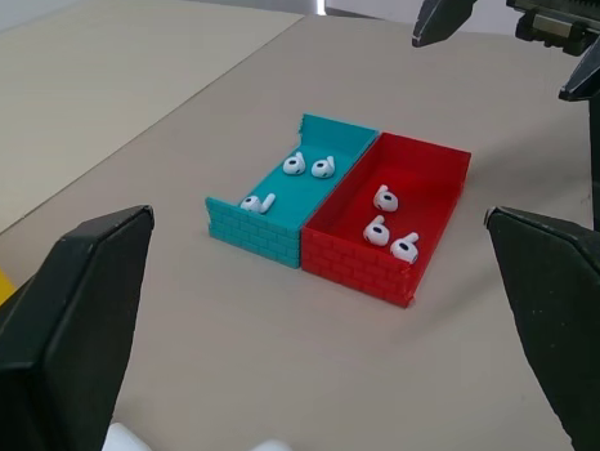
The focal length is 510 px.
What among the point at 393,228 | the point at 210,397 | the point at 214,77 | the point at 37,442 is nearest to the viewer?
the point at 37,442

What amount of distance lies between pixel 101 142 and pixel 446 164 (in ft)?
0.967

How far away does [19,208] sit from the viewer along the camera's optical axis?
0.362 m

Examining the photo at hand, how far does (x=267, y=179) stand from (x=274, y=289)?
11.0 centimetres

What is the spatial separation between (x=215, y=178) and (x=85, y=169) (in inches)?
4.35

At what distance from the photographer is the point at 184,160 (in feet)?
1.368

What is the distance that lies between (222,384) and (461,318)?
0.133m

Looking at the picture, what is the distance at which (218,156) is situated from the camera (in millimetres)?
423

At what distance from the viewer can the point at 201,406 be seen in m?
0.240

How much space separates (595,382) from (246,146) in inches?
15.08

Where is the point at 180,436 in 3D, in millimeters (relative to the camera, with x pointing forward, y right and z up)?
(229, -54, -95)

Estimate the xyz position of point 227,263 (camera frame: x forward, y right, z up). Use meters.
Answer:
(0.320, -0.046, -0.024)

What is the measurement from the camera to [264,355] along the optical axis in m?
0.265

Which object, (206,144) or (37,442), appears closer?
(37,442)

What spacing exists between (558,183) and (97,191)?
35.0 centimetres

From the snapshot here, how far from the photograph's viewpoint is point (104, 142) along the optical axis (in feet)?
1.452

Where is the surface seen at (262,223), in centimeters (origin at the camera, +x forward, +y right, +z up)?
(30.5, -2.3, 0.1)

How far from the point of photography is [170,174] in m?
0.401

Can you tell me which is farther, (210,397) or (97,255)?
(210,397)

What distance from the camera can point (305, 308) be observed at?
0.291m

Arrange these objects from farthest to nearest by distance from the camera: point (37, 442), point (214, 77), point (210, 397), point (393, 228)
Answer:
point (214, 77) > point (393, 228) > point (210, 397) > point (37, 442)

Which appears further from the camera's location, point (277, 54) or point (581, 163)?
point (277, 54)

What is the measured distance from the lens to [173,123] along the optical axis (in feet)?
1.548
